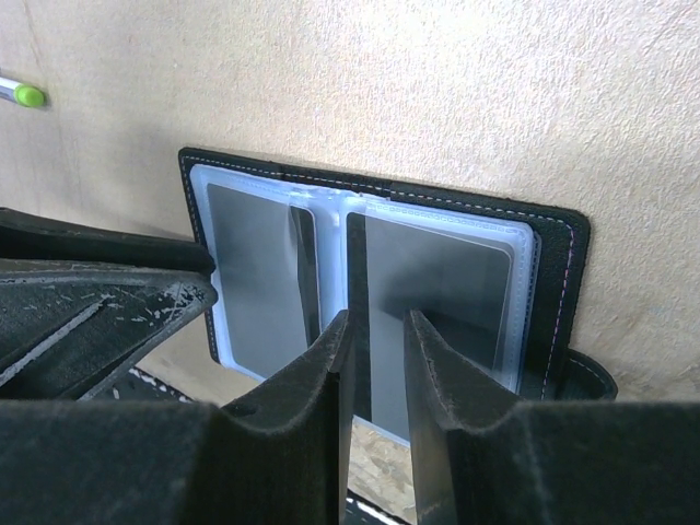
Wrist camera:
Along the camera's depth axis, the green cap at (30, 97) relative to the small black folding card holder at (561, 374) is farther.
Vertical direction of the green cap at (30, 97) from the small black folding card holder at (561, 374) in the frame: up
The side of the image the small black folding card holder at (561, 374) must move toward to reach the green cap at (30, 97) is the left.
